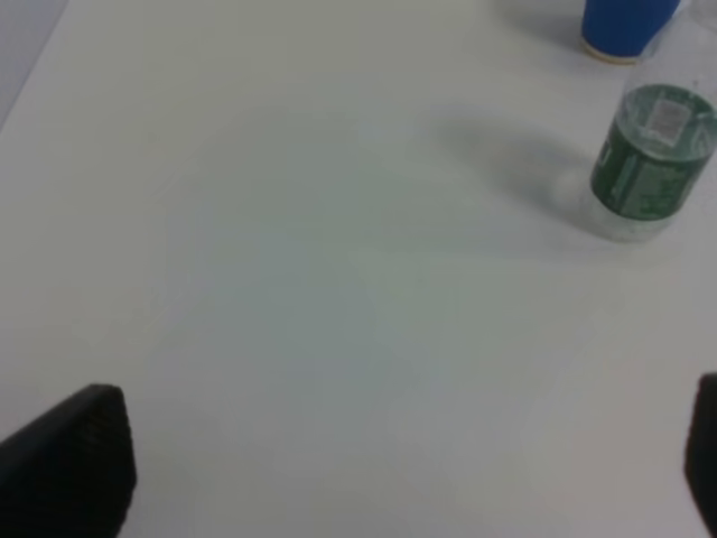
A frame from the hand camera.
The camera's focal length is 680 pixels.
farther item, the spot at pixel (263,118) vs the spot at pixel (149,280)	The spot at pixel (263,118)
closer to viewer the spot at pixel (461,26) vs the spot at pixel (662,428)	The spot at pixel (662,428)
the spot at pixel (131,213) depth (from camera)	42.3 cm
